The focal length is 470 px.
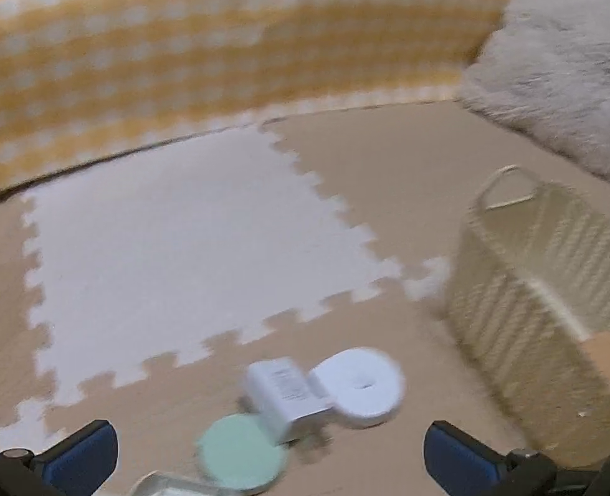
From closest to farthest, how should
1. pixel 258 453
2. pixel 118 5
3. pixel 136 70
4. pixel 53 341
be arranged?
pixel 258 453 < pixel 53 341 < pixel 118 5 < pixel 136 70

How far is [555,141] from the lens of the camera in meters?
0.56

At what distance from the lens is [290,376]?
268mm

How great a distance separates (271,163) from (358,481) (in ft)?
1.11

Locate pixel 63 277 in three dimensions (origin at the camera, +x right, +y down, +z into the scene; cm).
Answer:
(-20.2, 2.0, 35.3)

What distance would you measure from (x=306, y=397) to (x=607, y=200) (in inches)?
19.41

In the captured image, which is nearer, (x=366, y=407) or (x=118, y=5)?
(x=366, y=407)

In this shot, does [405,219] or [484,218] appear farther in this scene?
[405,219]

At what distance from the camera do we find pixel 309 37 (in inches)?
19.36

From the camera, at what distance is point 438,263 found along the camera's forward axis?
392mm

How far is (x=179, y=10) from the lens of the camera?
15.81 inches

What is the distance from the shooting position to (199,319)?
32.9 centimetres

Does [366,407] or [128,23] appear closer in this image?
[366,407]

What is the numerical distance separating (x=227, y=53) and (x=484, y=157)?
324 mm

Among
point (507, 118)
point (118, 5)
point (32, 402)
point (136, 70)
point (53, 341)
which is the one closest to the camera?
point (32, 402)

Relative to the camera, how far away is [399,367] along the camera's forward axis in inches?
12.16

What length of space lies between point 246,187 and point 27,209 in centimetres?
23.0

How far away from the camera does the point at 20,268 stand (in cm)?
35.8

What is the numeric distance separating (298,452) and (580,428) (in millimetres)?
170

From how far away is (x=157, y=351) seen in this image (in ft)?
1.00

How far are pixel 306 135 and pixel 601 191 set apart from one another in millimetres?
394

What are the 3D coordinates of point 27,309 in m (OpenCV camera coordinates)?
(-0.223, 0.043, 0.324)

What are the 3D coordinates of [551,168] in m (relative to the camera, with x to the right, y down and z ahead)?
(0.324, -0.114, 0.548)
